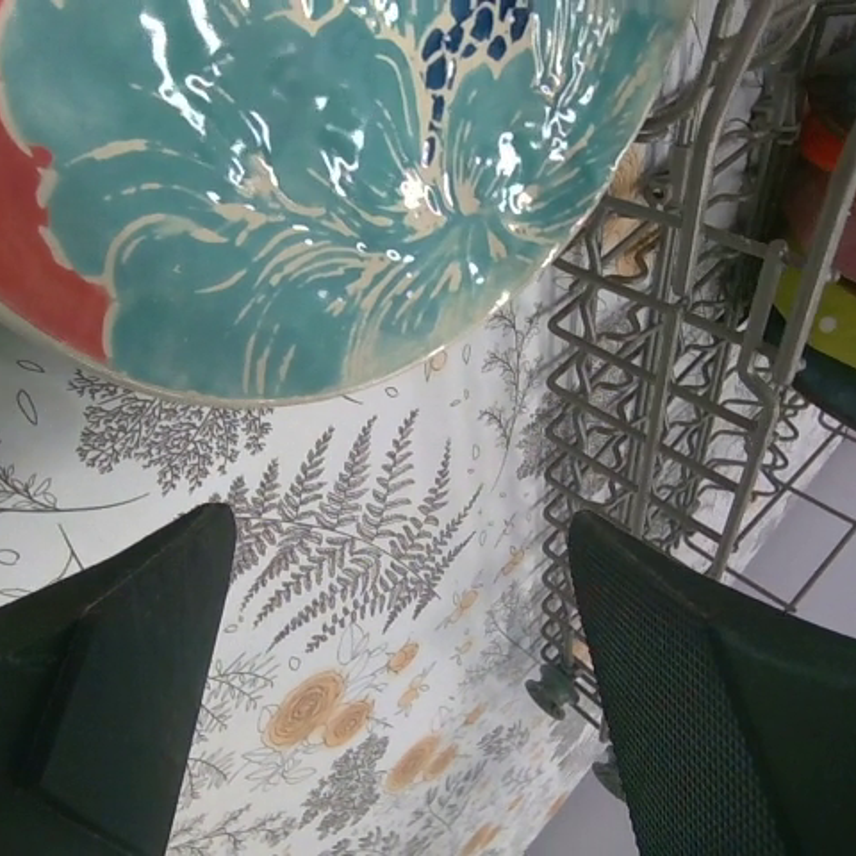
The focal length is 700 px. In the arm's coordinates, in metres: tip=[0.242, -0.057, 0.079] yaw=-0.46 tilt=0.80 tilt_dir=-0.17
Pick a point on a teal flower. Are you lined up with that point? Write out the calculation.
Teal flower: at (302, 188)
Going straight down, the gripper lands at: (229, 396)
Error right in the picture ≈ 0.018 m
Error up in the picture ≈ 0.054 m
Picture right, in the arm's axes = (cos(yaw), sin(yaw)) = (cos(-0.46), sin(-0.46)) = (0.896, -0.444)
Picture up, in the arm's axes = (-sin(yaw), cos(yaw)) = (0.444, 0.896)
Move = error right × picture right + error up × picture up = 0.018 × (0.896, -0.444) + 0.054 × (0.444, 0.896) = (0.040, 0.040) m
New position = tip + move = (0.242, -0.057) + (0.040, 0.040) = (0.282, -0.017) m
Length of the move = √(0.040² + 0.040²) = 0.057 m
Lined up (within 0.02 m)? 0.057 ≥ 0.02, so no
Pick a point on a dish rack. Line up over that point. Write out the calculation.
Dish rack: at (678, 329)
Going straight down, the gripper lands at: (229, 396)
Error right in the picture ≈ 0.118 m
Error up in the picture ≈ 0.000 m
Picture right, in the arm's axes = (cos(yaw), sin(yaw)) = (cos(-0.46), sin(-0.46)) = (0.896, -0.444)
Picture up, in the arm's axes = (-sin(yaw), cos(yaw)) = (0.444, 0.896)
Move = error right × picture right + error up × picture up = 0.118 × (0.896, -0.444) + 0.000 × (0.444, 0.896) = (0.106, -0.052) m
New position = tip + move = (0.242, -0.057) + (0.106, -0.052) = (0.348, -0.109) m
Length of the move = √(0.106² + (-0.052)²) = 0.118 m
Lined up before moving (within 0.02 m)? 0.118 ≥ 0.02, so no
